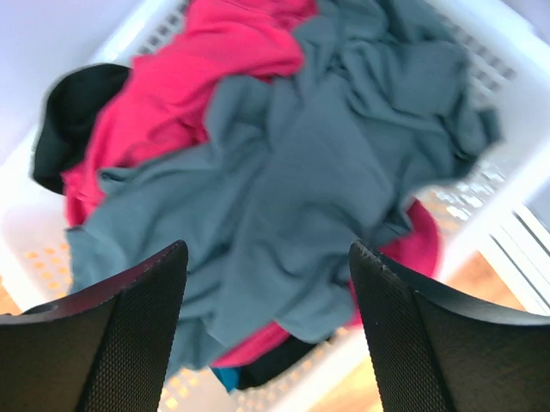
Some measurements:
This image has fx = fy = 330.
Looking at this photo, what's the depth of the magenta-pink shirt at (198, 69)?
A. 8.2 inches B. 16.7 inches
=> A
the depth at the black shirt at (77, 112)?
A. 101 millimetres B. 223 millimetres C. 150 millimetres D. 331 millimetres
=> B
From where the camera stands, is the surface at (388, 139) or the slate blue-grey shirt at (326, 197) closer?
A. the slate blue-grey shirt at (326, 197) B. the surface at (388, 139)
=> A
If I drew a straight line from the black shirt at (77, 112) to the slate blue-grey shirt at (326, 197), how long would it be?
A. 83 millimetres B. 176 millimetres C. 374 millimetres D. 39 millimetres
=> B
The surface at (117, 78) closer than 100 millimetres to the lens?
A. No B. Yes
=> A
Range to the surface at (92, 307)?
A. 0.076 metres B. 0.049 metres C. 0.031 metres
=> A
